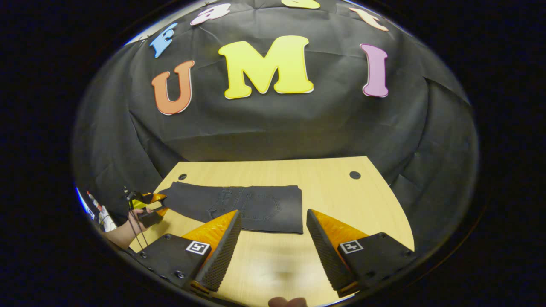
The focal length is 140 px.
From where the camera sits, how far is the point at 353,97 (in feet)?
1.439

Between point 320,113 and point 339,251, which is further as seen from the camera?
point 320,113

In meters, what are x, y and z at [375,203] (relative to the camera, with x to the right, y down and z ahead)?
(0.379, 0.193, 0.373)

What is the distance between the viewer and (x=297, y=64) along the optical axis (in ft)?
1.279

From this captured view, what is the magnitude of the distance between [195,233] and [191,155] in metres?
0.749

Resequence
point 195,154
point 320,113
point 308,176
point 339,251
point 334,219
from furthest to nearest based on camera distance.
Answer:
point 195,154, point 308,176, point 320,113, point 334,219, point 339,251

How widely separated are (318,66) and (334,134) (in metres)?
0.345

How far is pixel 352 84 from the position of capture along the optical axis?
400 millimetres

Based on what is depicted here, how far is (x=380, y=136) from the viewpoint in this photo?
54.3 cm

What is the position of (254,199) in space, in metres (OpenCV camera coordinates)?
(-0.067, 0.164, 0.446)

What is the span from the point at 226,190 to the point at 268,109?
1.317 ft

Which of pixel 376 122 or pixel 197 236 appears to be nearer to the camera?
pixel 197 236

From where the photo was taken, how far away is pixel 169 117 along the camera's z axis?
557 mm

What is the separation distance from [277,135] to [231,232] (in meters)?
0.522

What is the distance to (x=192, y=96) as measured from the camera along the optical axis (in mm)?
495

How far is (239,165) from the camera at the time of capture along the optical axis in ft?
2.242

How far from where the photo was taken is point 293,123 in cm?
53.8

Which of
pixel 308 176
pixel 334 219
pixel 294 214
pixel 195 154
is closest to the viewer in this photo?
pixel 334 219

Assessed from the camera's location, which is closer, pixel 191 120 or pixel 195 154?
pixel 191 120

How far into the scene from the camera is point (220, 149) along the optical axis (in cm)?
65.6

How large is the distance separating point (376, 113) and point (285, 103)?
1.428 feet

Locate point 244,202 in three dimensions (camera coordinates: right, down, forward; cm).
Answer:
(-9.8, 17.5, 43.7)

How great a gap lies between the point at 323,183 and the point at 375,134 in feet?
1.324
